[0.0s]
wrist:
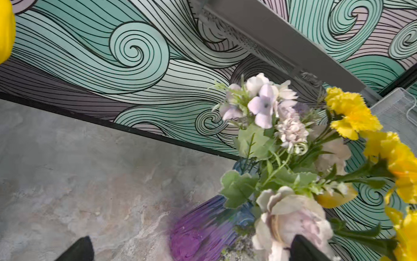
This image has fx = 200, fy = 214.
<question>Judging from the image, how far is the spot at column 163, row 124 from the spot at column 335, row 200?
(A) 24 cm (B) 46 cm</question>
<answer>B</answer>
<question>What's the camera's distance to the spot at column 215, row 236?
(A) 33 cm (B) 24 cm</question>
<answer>A</answer>
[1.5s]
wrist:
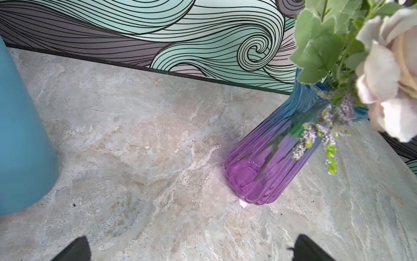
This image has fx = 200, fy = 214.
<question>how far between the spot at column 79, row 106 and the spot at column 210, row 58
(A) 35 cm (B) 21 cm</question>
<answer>A</answer>
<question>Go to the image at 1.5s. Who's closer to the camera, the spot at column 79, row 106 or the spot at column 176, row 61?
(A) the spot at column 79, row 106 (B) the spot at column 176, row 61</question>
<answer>A</answer>
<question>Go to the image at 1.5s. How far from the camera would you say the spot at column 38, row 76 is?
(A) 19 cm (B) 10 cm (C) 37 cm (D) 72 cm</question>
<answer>C</answer>
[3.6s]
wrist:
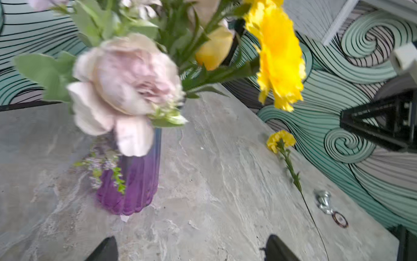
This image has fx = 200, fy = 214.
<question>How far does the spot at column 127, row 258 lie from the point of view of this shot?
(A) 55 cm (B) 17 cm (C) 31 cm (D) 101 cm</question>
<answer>C</answer>
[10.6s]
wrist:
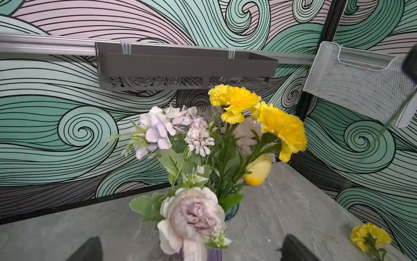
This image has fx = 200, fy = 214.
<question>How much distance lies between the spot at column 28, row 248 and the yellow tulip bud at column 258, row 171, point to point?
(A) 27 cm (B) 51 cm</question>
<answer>B</answer>
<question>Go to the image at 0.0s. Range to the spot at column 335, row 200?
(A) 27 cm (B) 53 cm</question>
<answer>A</answer>
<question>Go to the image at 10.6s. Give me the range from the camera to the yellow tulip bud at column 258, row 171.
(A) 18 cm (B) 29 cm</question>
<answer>B</answer>
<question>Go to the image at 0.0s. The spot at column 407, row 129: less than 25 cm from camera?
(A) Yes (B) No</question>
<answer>B</answer>
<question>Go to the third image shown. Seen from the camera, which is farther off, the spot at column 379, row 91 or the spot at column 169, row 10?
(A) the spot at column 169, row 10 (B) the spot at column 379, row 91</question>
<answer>B</answer>
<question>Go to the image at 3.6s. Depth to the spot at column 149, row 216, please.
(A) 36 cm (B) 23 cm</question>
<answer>A</answer>
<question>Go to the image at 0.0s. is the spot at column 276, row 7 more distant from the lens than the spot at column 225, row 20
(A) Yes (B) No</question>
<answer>A</answer>
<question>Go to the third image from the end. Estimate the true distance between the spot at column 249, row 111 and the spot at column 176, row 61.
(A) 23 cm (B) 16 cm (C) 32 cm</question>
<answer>A</answer>
